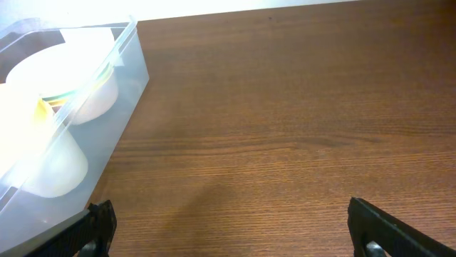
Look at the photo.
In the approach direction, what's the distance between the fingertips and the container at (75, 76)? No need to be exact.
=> approximately 9 in
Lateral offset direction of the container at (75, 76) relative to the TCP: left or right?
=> left
